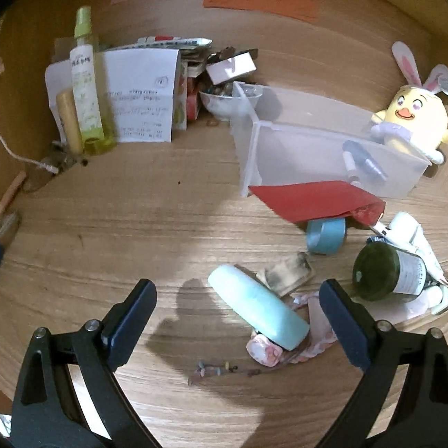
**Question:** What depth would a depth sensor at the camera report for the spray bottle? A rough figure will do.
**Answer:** 0.16 meters.

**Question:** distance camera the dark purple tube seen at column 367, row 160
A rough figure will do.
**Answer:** Looks like 0.19 meters.

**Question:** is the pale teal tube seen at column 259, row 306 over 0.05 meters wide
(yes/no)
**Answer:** no

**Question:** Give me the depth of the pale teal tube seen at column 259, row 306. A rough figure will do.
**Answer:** Its depth is about 0.12 meters.

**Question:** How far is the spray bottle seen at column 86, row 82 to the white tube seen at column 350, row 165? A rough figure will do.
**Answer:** It's about 0.32 meters.

